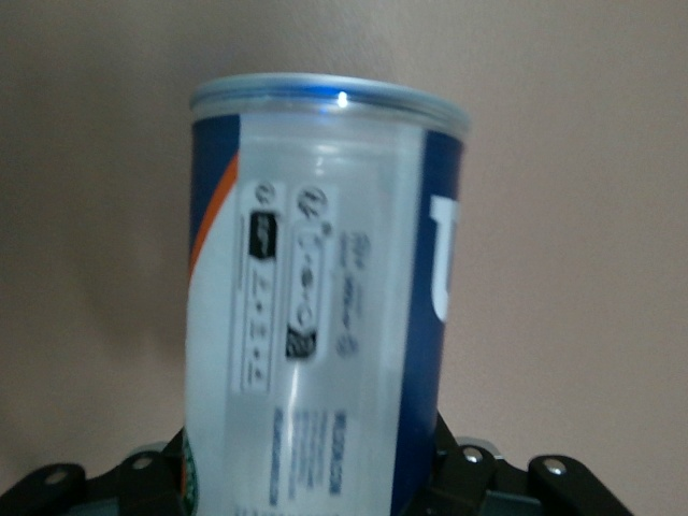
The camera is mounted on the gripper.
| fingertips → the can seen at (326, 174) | 111 millimeters |
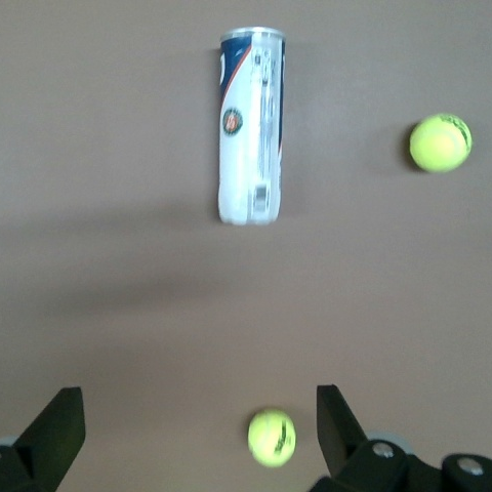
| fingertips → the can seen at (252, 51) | 370 millimeters |
